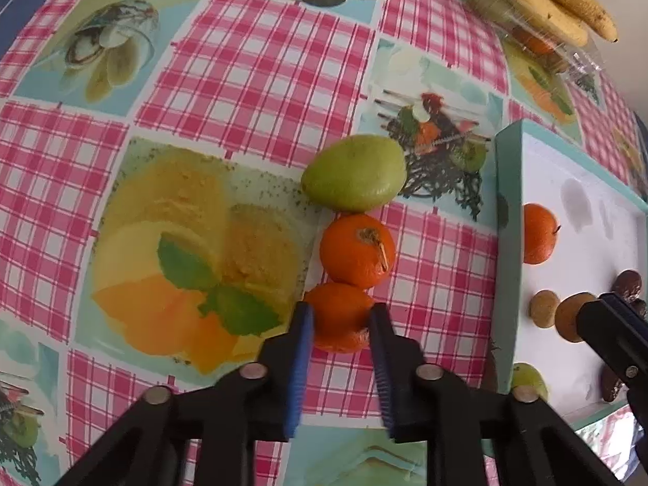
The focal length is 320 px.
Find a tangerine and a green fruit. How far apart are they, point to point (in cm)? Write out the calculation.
Tangerine: at (356, 246), depth ≈ 13.6 cm
Green fruit: at (358, 174), depth ≈ 14.0 cm
Difference in the image plane ≈ 3.2 cm
Depth difference = 14.0 - 13.6 = 0.4 cm
Distance = sqrt(difference in the image plane^2 + depth difference^2) = sqrt(3.2^2 + 0.4^2) = 3.2 cm
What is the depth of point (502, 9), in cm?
22.1
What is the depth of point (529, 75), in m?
0.247
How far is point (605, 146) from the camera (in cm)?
27.5
